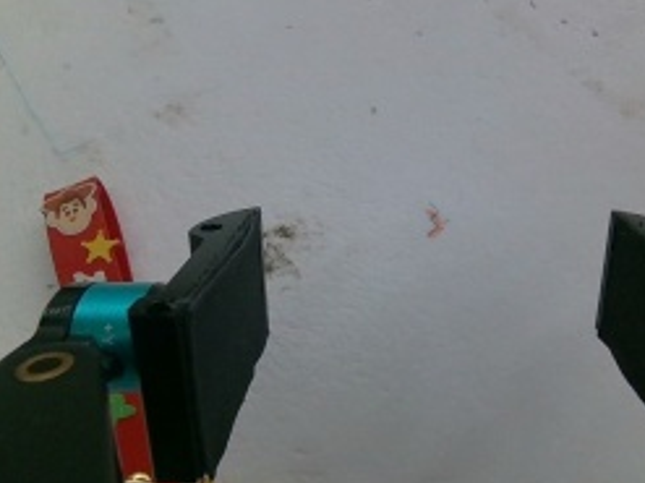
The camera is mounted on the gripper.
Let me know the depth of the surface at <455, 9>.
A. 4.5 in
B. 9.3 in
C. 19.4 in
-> B
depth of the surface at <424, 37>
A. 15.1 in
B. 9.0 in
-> B
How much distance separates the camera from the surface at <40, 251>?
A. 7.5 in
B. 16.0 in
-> A
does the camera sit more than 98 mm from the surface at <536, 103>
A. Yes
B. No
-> A
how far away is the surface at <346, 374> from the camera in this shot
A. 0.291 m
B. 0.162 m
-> B
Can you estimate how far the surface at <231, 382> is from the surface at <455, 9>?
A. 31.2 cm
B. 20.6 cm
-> B
